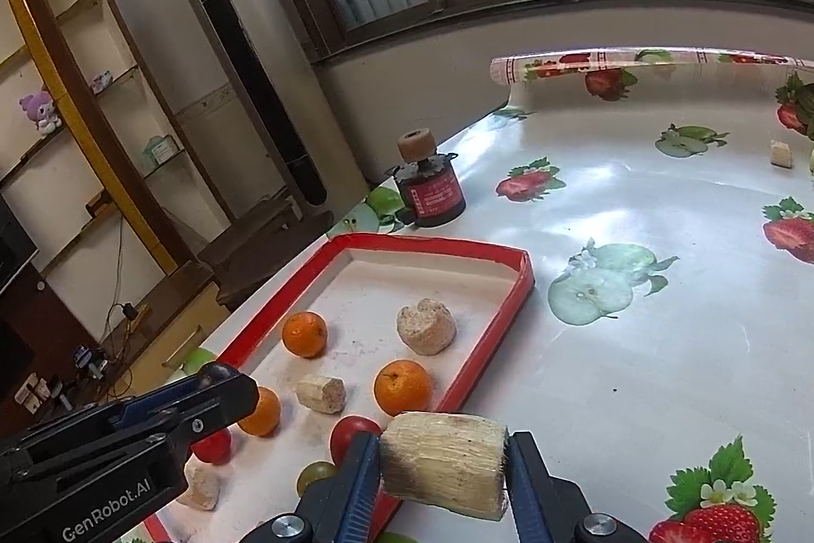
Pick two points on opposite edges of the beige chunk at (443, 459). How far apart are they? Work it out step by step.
Physical size ≈ 2.7 cm
Edges: (440, 506), (447, 414)
Size in the image = √((447 - 440)² + (506 - 414)²) = 92 px
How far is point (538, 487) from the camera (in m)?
0.093
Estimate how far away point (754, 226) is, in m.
0.272
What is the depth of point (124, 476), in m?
0.093
